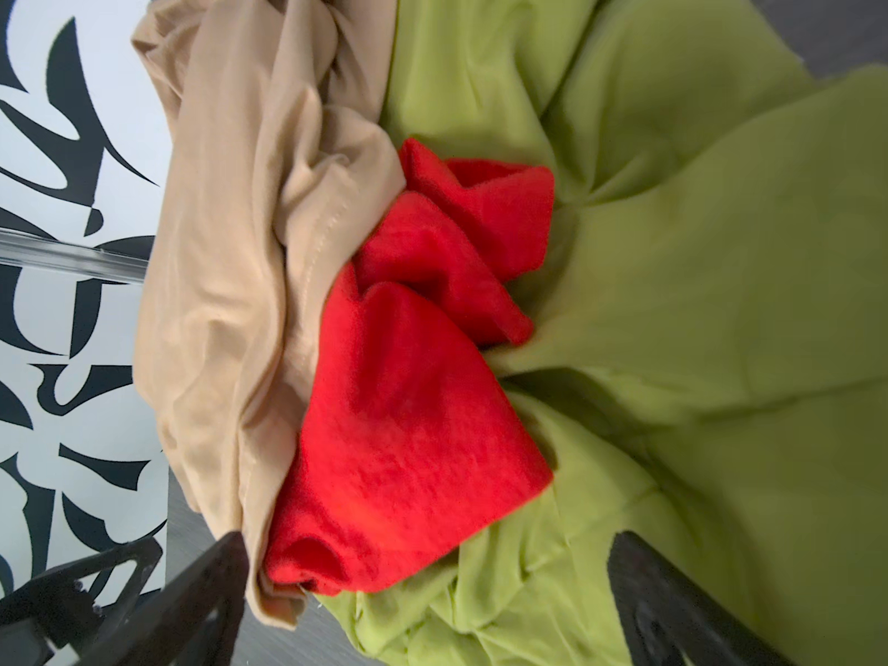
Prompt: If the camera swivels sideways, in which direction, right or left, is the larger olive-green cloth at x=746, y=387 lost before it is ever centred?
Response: Left.

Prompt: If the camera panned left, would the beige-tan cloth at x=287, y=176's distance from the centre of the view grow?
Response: No.

